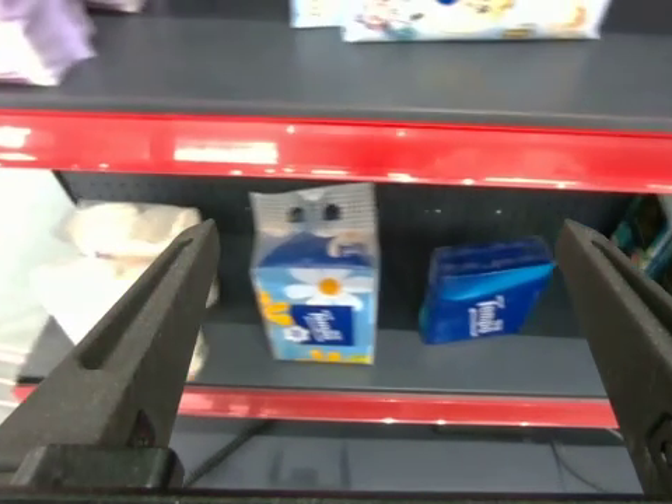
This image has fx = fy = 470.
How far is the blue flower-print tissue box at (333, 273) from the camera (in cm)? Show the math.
Actual size ≈ 13.5 cm
Edge pixels: (252, 275), (377, 273)
Size in the image = √((377 − 252)² + (275 − 273)²) = 125 px
Distance = focal length × actual size ÷ size in the image = 470 × 13.5 ÷ 125 = 50.8 cm
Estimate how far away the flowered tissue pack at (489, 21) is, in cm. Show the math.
Actual size ≈ 20.2 cm
Edge pixels: (343, 21), (601, 21)
Size in the image = 601 − 343 = 258 px
Distance = focal length × actual size ÷ size in the image = 470 × 20.2 ÷ 258 = 36.8 cm
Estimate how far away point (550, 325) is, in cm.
67.8
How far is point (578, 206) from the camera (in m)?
0.736
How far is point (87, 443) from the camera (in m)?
0.068
